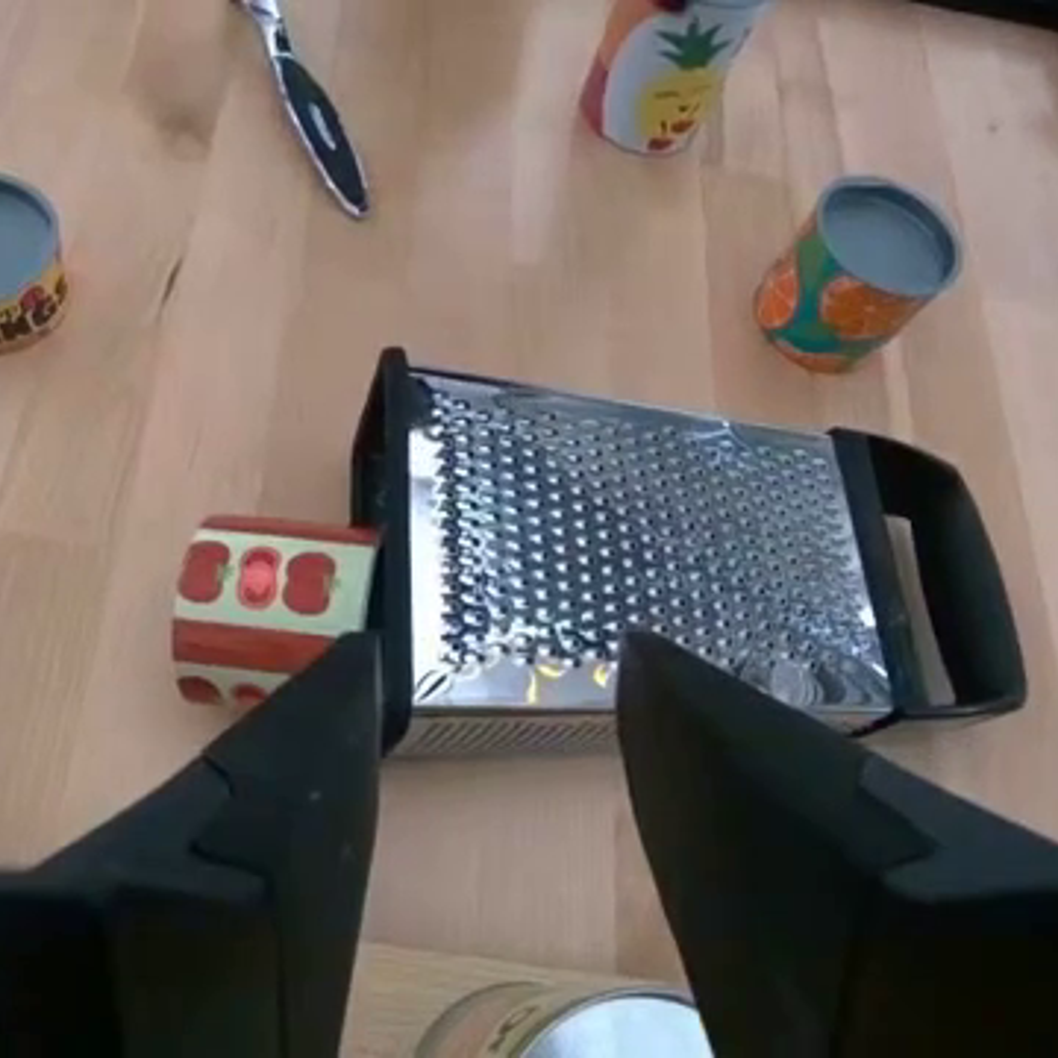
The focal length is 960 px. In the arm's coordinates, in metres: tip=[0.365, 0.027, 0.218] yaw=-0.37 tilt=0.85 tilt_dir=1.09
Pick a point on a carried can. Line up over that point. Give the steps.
Carried can: pixel (524, 1018)
Spot straight below the gripper: (355, 906)
Gap right in the picture: about 0.028 m
Gap up in the picture: about -0.033 m
Picture right, in the arm's axes = (cos(yaw), sin(yaw)) = (cos(-0.37), sin(-0.37)) = (0.932, -0.362)
Picture up, in the arm's axes = (-sin(yaw), cos(yaw)) = (0.362, 0.932)
Move = gap right * picture right + gap up * picture up = 0.028 * (0.932, -0.362) + (-0.033) * (0.362, 0.932) = (0.014, -0.041) m
New position = tip + move = (0.365, 0.027) + (0.014, -0.041) = (0.379, -0.014) m
Length of the move = sqrt(0.014^2 + (-0.041)^2) = 0.043 m
Lined up before the move (within 0.02 m)? 0.043 >= 0.02, so no
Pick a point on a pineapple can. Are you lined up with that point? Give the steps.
Pineapple can: pixel (642, 86)
Spot straight below the gripper: (355, 906)
Gap right in the picture: about 0.117 m
Gap up in the picture: about 0.350 m
Picture right, in the arm's axes = (cos(yaw), sin(yaw)) = (cos(-0.37), sin(-0.37)) = (0.932, -0.362)
Picture up, in the arm's axes = (-sin(yaw), cos(yaw)) = (0.362, 0.932)
Move = gap right * picture right + gap up * picture up = 0.117 * (0.932, -0.362) + 0.350 * (0.362, 0.932) = (0.236, 0.284) m
New position = tip + move = (0.365, 0.027) + (0.236, 0.284) = (0.601, 0.311) m
Length of the move = sqrt(0.236^2 + 0.284^2) = 0.369 m
Lined up (within 0.02 m)? 0.369 >= 0.02, so no
